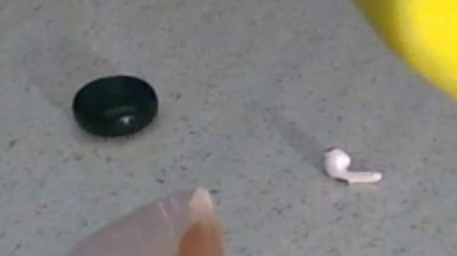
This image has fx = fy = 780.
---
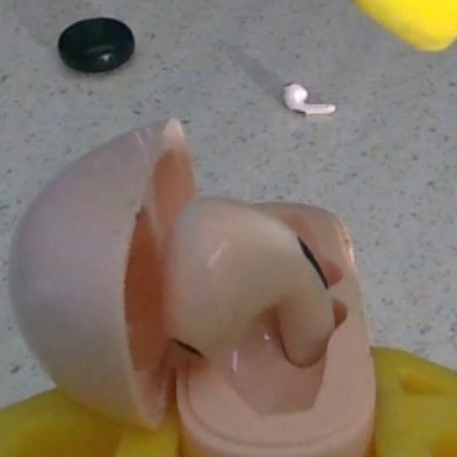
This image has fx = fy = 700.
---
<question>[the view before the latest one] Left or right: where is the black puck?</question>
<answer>left</answer>
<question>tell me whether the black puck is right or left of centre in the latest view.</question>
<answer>left</answer>
